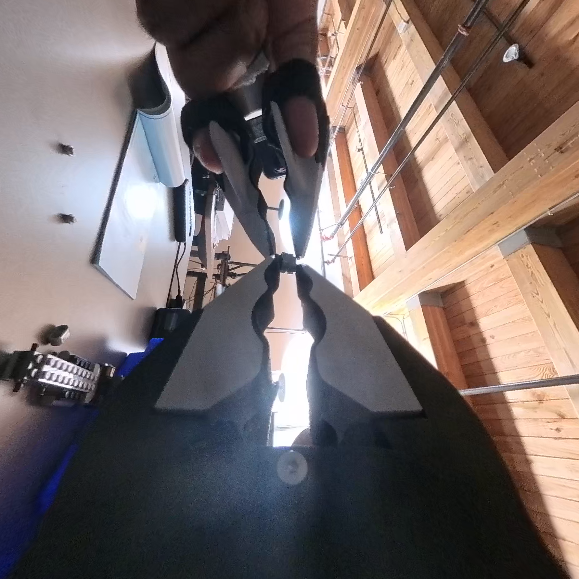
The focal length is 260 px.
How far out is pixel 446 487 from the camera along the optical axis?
0.05m

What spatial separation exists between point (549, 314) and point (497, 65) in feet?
8.57

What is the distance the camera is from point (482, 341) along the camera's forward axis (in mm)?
2588

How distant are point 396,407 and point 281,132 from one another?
143 millimetres

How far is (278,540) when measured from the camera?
42 mm

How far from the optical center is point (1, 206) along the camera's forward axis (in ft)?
0.47

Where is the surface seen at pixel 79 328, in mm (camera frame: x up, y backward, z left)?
(-33, -231, 183)

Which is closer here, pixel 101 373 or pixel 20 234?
pixel 20 234

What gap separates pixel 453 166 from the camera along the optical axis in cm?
311.6

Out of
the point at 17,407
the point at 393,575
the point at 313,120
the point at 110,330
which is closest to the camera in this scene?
the point at 393,575

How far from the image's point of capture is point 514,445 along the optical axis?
222.5 centimetres

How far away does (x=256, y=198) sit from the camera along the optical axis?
16.6cm

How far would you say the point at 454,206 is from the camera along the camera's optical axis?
306.9 cm

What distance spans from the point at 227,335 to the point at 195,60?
13.8cm

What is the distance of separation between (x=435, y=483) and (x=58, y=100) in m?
0.28

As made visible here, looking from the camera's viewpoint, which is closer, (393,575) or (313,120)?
(393,575)

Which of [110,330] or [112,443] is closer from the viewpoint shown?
[112,443]

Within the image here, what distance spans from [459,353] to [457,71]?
3.34 meters

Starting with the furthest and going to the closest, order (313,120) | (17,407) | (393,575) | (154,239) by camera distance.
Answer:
1. (154,239)
2. (17,407)
3. (313,120)
4. (393,575)

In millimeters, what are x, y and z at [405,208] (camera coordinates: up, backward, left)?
(1182, -3732, -1673)

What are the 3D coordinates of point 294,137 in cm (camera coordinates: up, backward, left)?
(8.5, -14.5, -0.3)

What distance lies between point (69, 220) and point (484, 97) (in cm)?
398.1

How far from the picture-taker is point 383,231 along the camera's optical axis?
441.9 cm
